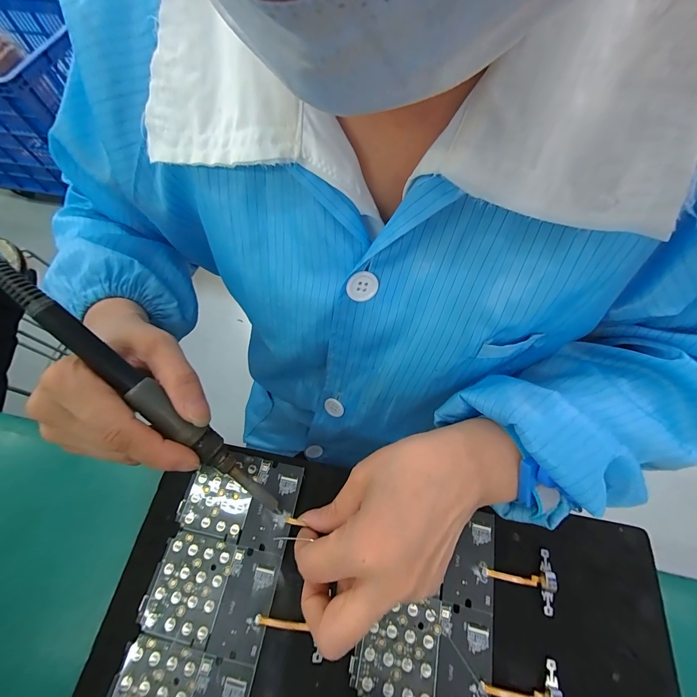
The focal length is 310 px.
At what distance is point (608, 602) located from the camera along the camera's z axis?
0.197m

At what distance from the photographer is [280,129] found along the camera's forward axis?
0.144 meters

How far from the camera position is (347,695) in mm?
177

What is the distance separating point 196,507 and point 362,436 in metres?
0.149

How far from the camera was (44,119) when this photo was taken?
0.883m

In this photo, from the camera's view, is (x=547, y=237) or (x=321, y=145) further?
(x=547, y=237)

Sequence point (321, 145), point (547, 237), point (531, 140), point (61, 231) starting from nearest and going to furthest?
point (531, 140) < point (321, 145) < point (547, 237) < point (61, 231)

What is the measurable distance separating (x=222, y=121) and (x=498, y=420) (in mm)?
213

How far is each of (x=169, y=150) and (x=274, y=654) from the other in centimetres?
29.2

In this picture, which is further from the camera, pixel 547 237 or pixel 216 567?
pixel 216 567

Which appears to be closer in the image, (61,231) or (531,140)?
(531,140)

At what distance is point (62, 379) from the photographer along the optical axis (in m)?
0.156

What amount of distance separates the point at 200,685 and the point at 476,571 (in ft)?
0.578

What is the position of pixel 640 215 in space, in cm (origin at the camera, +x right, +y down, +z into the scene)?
(11.7, -5.3, 12.5)

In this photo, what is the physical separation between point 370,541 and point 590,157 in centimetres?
19.4

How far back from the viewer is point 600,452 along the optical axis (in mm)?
154

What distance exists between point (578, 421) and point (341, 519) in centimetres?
14.6

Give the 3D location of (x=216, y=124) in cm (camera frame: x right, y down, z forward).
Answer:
(-6.7, -11.3, 15.7)

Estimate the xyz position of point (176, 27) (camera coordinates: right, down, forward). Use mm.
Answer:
(-82, -154, 149)

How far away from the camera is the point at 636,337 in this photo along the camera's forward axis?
0.697ft

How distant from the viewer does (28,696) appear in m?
0.337

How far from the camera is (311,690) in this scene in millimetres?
181

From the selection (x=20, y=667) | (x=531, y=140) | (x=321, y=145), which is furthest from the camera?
(x=20, y=667)
